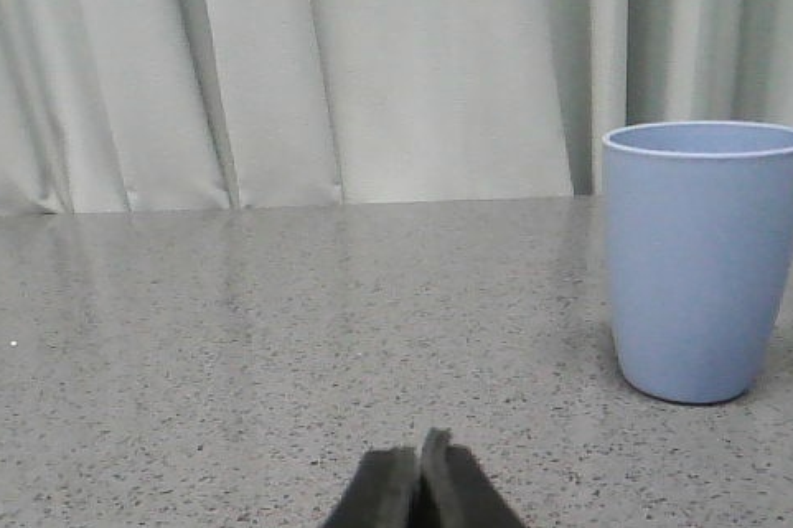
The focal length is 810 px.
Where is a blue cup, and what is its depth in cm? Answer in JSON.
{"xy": [704, 197], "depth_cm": 28.9}
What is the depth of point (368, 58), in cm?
65.1
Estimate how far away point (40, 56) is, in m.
0.65
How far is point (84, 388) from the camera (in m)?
0.37
